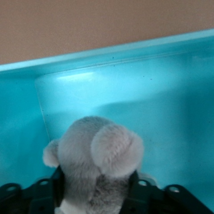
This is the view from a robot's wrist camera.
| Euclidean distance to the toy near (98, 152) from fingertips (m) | 0.053 |
